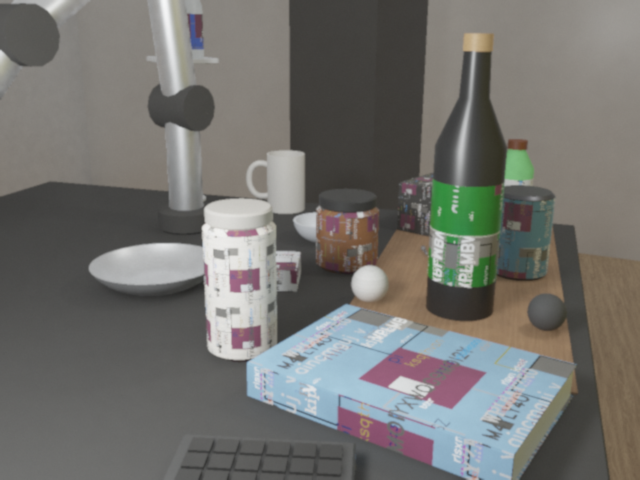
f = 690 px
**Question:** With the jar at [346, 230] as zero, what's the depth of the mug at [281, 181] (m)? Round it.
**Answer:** approx. 0.30 meters

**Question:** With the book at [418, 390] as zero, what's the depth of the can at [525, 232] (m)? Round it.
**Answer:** approx. 0.31 meters

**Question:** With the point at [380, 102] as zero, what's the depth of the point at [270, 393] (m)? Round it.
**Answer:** approx. -1.36 meters

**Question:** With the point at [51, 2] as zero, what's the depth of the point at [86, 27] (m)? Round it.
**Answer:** approx. 3.60 meters

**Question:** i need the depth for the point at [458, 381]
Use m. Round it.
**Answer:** approx. 0.56 meters

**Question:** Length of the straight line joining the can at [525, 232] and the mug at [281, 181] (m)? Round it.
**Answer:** approx. 0.46 meters

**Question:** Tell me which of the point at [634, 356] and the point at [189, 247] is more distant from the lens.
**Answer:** the point at [634, 356]

